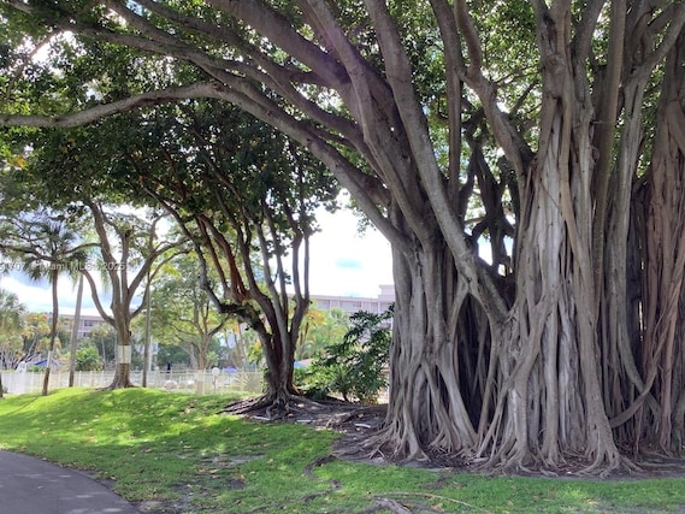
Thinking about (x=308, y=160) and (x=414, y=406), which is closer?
(x=414, y=406)

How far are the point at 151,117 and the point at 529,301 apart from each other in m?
9.02

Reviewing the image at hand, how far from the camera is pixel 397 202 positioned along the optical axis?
9.01 m

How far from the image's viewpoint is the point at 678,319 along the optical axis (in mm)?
8845

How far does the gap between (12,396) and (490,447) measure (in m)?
23.5

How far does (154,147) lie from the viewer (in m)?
13.9

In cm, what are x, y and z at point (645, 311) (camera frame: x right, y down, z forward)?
(416, 74, 923)

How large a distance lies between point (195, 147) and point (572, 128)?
855 centimetres

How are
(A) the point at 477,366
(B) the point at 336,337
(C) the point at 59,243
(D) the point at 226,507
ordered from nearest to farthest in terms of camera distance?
1. (D) the point at 226,507
2. (A) the point at 477,366
3. (C) the point at 59,243
4. (B) the point at 336,337

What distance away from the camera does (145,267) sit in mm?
23186

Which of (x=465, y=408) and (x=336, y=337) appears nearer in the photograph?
(x=465, y=408)

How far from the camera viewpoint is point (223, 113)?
550 inches

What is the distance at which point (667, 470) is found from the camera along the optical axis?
7.76 metres

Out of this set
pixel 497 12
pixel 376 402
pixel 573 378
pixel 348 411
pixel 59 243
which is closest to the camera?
pixel 573 378

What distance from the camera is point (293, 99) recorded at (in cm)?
956

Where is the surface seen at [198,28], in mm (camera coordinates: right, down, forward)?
(-1964, -3112, 9340)

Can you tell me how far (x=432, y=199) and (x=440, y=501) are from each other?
3813 mm

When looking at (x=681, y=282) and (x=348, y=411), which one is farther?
(x=348, y=411)

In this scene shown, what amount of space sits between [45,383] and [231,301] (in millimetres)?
11636

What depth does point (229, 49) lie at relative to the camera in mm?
12297

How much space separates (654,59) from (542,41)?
169 centimetres

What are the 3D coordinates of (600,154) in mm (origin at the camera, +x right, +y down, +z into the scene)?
(3262, -1295, 8557)

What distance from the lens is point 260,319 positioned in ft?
52.6
